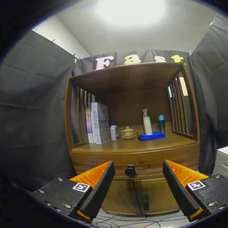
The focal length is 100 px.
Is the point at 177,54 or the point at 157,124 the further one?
the point at 177,54

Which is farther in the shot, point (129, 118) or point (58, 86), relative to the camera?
point (58, 86)

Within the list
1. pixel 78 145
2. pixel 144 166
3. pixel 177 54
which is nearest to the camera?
pixel 144 166

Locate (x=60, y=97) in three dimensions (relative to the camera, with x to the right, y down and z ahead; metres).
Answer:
(-0.618, -0.216, 1.059)

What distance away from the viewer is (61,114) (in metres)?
1.006

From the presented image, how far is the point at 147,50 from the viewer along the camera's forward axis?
55.84 inches

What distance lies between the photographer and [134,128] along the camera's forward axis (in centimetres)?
68.6

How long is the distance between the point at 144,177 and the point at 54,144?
86.3cm

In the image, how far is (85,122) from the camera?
1.913 feet

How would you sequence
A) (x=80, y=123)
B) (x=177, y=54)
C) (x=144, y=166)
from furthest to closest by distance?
1. (x=177, y=54)
2. (x=80, y=123)
3. (x=144, y=166)

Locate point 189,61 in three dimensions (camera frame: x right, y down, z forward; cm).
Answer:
(115.7, -105.1, 115.3)

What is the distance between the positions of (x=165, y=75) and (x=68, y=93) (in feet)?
1.622

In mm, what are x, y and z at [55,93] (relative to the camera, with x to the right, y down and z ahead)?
(-666, -265, 1012)

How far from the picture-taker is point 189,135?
1.174 feet

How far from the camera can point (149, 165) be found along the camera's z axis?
314 mm

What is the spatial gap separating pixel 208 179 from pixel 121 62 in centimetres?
175.8

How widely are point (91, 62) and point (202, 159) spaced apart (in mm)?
2281

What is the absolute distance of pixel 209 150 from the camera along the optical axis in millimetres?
701

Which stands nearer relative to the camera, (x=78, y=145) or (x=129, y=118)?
(x=78, y=145)

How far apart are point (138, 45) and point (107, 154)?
237.4 cm

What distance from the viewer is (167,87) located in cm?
63.9

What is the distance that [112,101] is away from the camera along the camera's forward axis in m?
0.750

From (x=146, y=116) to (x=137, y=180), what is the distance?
43.0cm
